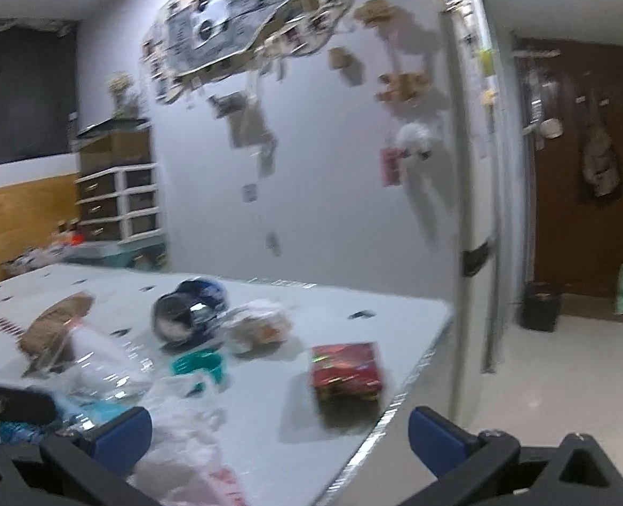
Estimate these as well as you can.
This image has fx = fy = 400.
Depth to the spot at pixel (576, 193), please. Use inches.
94.7 inches

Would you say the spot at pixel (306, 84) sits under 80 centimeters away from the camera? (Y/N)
N

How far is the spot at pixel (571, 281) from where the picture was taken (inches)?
99.6 inches

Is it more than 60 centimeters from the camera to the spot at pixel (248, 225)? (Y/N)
Y

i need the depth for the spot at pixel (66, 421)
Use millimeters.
195 millimeters

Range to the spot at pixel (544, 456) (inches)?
2.9 inches

